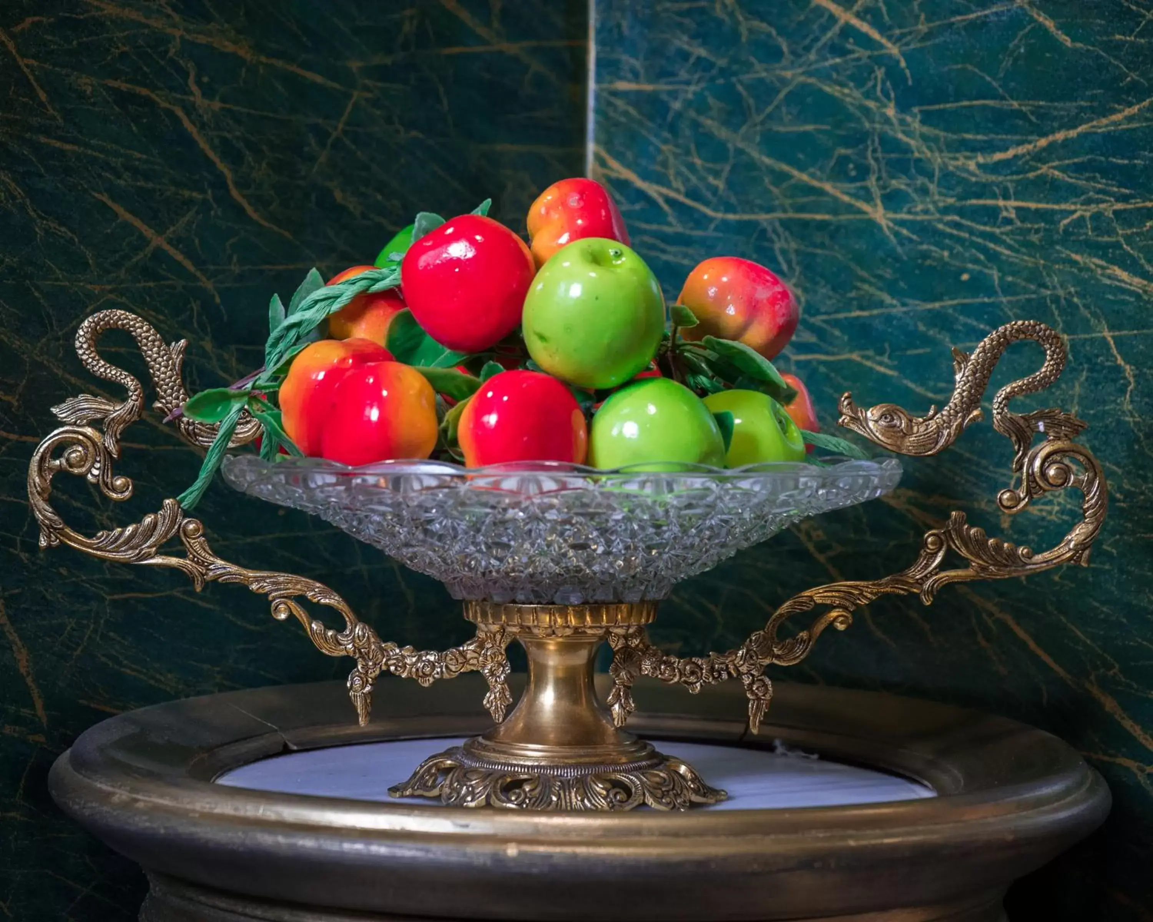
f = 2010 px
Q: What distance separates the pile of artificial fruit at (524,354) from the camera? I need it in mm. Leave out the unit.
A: 1057
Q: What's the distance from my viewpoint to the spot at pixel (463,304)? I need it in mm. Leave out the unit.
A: 1009
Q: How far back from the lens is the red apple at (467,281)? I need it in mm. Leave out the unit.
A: 1004
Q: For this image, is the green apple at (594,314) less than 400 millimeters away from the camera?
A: No
